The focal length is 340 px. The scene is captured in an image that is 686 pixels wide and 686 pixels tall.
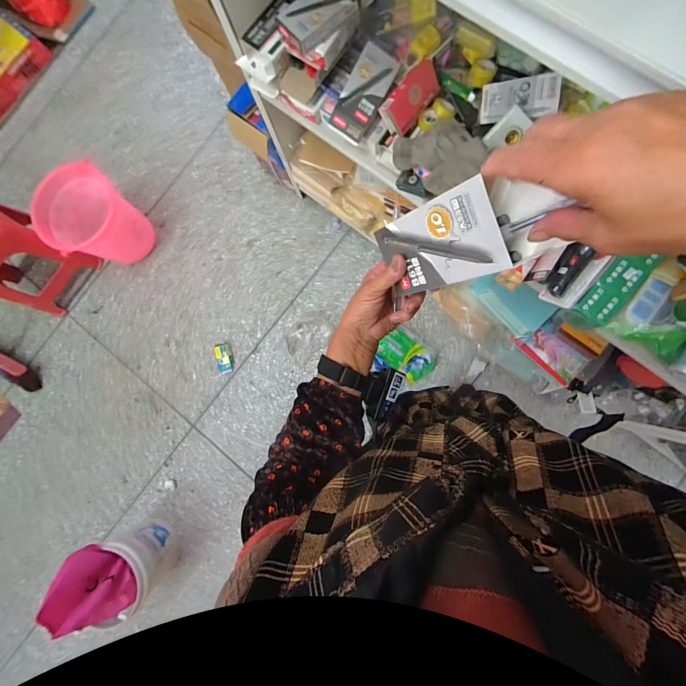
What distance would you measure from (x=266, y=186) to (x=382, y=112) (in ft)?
2.821

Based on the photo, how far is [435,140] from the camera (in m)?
0.695

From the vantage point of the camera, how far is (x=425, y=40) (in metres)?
0.709

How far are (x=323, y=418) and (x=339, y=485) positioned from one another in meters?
0.120

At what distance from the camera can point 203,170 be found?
4.994 feet

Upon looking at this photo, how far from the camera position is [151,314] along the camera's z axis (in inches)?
59.05

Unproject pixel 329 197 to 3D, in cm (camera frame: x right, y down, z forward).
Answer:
(-4.8, -52.5, 121.6)

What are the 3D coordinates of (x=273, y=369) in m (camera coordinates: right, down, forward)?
(-0.291, 0.113, 1.409)

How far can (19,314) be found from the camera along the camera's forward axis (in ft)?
4.863

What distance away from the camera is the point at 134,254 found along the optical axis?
4.655ft

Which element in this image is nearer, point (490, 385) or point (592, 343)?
point (592, 343)

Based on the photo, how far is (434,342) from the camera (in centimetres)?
135.5

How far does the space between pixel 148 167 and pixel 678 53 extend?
1.804m

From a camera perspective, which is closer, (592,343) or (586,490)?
(586,490)

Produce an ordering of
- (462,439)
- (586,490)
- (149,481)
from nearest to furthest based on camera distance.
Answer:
(586,490) < (462,439) < (149,481)

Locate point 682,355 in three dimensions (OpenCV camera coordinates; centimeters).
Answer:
(68.1, 2.5, 67.4)

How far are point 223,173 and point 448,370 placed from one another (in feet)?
4.281

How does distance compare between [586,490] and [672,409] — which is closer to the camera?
[586,490]

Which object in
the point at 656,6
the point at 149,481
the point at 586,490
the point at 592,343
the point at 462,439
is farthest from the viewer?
the point at 149,481

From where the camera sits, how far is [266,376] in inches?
55.52

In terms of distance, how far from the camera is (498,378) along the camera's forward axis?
1309mm

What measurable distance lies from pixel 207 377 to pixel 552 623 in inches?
56.60

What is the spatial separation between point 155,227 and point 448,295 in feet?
4.315
